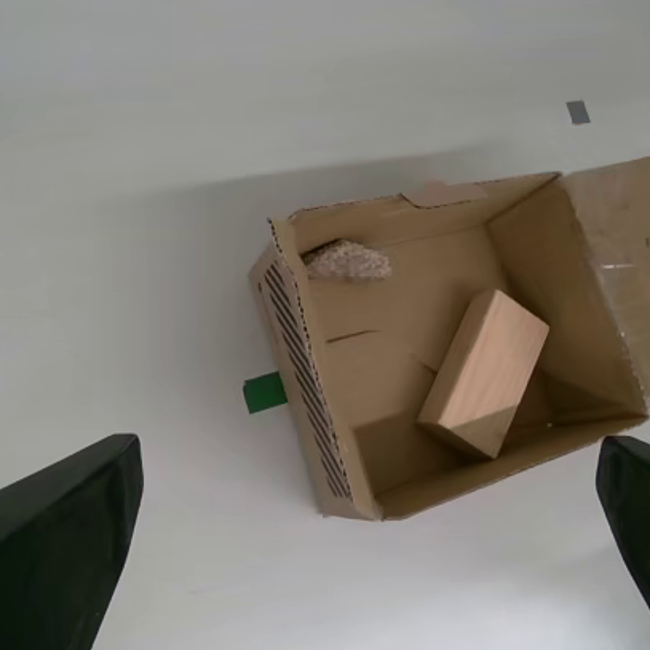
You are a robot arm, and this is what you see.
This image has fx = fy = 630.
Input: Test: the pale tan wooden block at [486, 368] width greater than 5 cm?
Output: yes
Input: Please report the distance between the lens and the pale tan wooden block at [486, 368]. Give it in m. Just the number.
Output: 0.499
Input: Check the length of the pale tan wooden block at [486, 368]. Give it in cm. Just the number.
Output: 12.8
